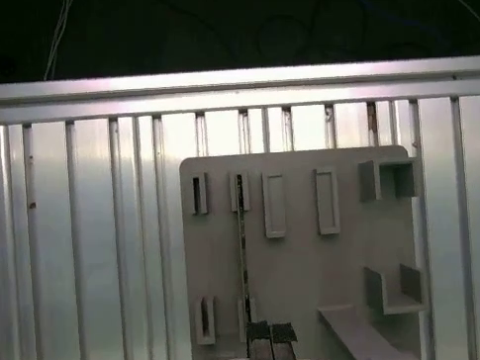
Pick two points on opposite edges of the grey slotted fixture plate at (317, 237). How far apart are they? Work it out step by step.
True size ≈ 20.5 cm
Edge pixels: (187, 275), (413, 262)
Apparent size = √((413 - 187)² + (275 - 262)²) = 226 px
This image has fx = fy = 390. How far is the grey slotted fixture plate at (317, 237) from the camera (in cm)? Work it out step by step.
Depth = focal length × true size / apparent size = 390 × 20.5 / 226 = 35.4 cm
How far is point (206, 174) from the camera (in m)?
0.35
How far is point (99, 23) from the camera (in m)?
1.18
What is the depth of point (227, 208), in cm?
35.1
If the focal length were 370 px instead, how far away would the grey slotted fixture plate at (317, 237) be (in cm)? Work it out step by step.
Depth = focal length × true size / apparent size = 370 × 20.5 / 226 = 33.6 cm
